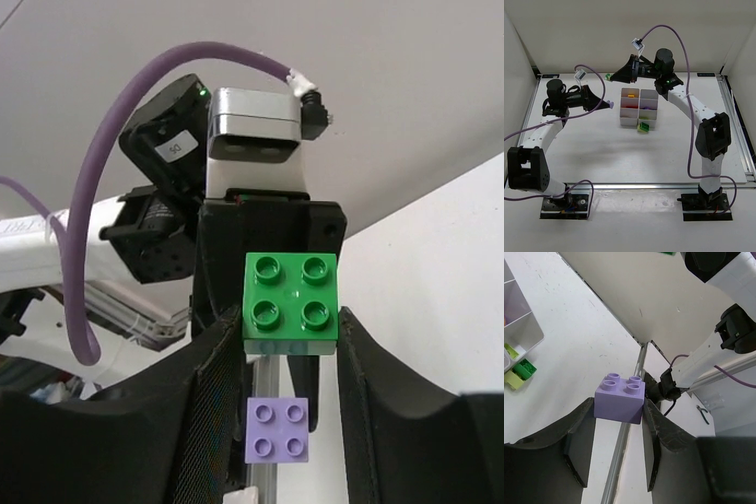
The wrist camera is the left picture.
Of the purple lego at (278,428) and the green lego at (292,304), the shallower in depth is the green lego.
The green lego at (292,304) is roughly 1.2 inches across.
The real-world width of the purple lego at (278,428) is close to 1.2 inches.
